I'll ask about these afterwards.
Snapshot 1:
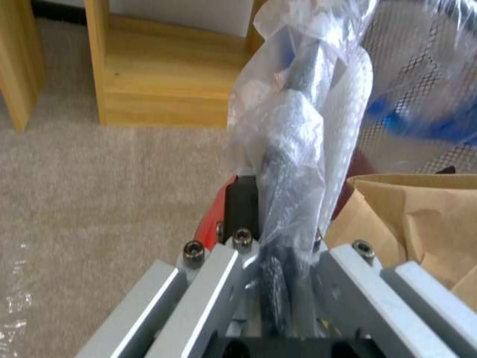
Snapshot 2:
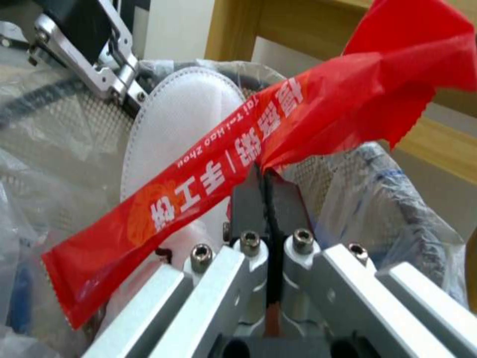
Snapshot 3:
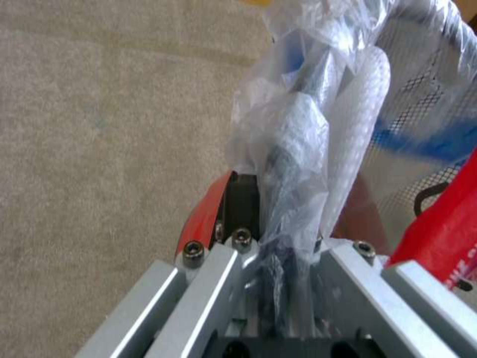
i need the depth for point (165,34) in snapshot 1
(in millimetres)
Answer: 907 millimetres from the camera.
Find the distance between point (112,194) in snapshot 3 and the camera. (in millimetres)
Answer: Somewhere near 459 millimetres.
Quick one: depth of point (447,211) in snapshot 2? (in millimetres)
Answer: Depth: 1164 millimetres.
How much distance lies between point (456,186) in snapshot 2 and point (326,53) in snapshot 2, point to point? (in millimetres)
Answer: 791 millimetres
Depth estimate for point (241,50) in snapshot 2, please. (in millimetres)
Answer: Roughly 1430 millimetres from the viewpoint.
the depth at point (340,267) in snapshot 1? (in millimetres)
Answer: It's 83 millimetres away.
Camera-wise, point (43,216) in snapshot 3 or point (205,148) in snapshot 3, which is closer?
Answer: Pretty sure it's point (43,216) in snapshot 3.
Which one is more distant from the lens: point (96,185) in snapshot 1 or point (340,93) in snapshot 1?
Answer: point (96,185) in snapshot 1
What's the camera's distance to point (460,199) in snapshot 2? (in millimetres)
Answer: The depth is 1139 millimetres.
